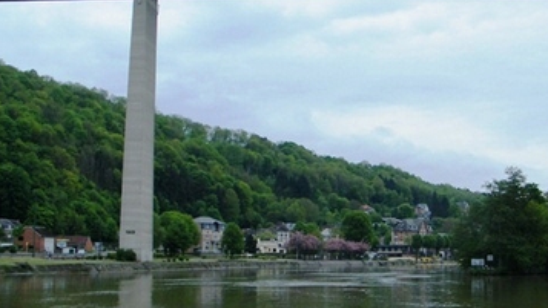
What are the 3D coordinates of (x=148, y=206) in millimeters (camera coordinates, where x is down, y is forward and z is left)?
(4766, 69472, 11392)

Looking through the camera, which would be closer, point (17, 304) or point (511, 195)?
point (17, 304)

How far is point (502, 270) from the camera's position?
76455 millimetres

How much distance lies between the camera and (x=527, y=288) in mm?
51606

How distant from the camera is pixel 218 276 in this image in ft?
254

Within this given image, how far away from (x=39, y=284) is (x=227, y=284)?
46.8 feet

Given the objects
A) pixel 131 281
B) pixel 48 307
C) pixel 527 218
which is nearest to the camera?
pixel 48 307

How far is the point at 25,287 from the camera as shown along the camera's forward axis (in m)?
48.7

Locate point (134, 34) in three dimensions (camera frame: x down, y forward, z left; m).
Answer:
(-10.52, 68.01, 12.25)

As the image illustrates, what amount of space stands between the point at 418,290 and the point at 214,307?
67.7 ft

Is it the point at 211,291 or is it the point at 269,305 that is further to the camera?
the point at 211,291

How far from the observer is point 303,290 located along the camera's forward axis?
50504 millimetres

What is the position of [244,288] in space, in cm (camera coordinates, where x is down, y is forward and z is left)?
(943, 5263, 202)

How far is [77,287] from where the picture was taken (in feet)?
165

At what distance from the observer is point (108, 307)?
112ft

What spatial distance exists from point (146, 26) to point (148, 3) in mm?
1986

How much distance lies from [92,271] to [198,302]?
3442 cm

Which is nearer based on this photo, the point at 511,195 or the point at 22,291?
the point at 22,291

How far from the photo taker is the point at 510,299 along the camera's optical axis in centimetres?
4092

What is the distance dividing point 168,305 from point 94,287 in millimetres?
16320

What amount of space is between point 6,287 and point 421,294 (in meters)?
25.8

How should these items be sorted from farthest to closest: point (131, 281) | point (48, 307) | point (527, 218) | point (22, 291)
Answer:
point (527, 218), point (131, 281), point (22, 291), point (48, 307)

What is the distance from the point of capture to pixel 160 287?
52.0m
